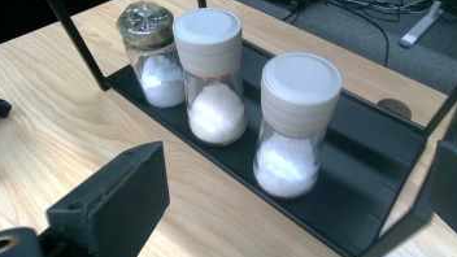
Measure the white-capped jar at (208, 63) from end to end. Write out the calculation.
Real size ≈ 13.9 cm
Edge pixels: (206, 8), (213, 144)
Size in pixels = √((213 − 206)² + (144 − 8)²) = 136 px
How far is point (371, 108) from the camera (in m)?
0.380
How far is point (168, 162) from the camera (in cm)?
32.6
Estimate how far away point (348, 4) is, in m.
2.029
